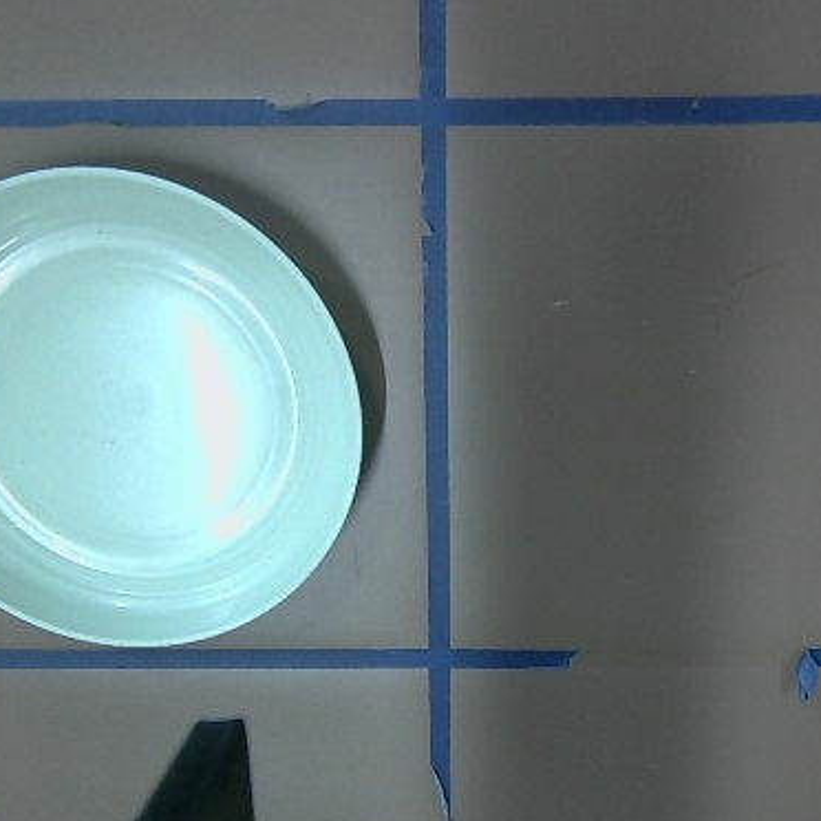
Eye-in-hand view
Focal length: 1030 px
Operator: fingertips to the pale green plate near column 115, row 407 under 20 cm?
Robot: Nope
